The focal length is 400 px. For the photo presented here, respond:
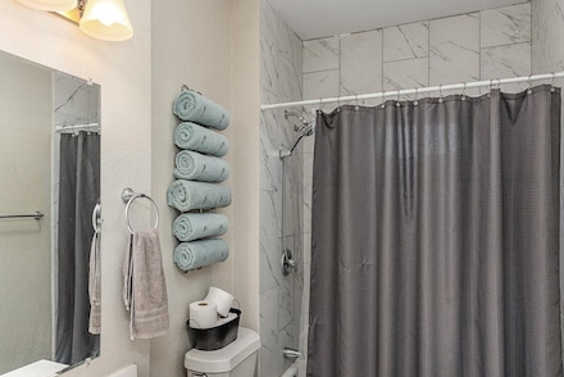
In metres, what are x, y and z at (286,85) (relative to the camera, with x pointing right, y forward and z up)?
(0.02, 2.57, 0.66)

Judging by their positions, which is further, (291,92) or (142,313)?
(291,92)

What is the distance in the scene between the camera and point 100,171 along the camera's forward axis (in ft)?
4.18

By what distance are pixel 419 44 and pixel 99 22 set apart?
208 cm

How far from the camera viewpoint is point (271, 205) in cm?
230

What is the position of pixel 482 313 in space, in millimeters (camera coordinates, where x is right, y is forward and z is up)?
(872, 1753, -545)

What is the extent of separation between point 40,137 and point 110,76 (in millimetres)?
343

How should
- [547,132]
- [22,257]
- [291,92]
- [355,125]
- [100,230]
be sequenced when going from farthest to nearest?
[291,92] > [355,125] > [547,132] > [100,230] > [22,257]

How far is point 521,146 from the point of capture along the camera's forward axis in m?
1.75

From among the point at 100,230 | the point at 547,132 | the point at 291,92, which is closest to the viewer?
the point at 100,230

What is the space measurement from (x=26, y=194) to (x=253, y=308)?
134 centimetres

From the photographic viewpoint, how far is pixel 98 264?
1250 mm

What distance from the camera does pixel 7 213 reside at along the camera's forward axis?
1010mm

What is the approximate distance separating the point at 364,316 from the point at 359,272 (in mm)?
214

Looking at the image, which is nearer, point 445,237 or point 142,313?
point 142,313

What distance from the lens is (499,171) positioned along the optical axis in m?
1.73

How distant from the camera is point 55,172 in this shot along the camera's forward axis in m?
1.14

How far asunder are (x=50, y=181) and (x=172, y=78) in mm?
775

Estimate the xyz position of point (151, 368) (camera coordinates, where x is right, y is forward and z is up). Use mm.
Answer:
(-522, 1563, -720)

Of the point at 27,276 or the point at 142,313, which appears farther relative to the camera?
the point at 142,313

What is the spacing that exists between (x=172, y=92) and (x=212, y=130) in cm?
28

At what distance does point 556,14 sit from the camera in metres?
1.86

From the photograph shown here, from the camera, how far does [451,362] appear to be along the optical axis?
1.78 m
